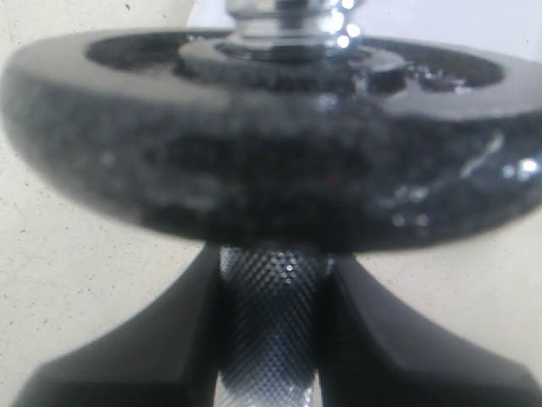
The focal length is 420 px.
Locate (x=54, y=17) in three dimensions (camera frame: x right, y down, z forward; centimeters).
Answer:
(-10.3, -8.1, 20.3)

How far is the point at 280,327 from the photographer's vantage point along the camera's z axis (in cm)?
9.6

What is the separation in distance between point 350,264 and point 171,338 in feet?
0.162

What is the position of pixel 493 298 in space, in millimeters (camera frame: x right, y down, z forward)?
(112, 57, 211)

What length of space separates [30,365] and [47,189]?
0.249 feet

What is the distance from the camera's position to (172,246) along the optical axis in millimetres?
194

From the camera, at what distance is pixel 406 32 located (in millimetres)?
222

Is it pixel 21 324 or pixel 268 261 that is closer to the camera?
pixel 268 261

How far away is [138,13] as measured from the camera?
0.682 feet

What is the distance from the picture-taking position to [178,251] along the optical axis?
194 mm

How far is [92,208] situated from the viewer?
191mm

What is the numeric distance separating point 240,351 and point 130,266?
4.22 inches

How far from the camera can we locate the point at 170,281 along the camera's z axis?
19.2cm

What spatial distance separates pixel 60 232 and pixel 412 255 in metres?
0.166

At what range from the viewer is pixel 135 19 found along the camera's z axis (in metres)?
0.207

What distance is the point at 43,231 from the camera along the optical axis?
0.189 meters

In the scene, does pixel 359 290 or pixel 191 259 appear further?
pixel 191 259

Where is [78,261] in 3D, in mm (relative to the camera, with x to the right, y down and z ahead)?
(-86, 34, 189)

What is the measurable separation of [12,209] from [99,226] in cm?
3.8

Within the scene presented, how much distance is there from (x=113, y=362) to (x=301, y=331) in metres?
0.049
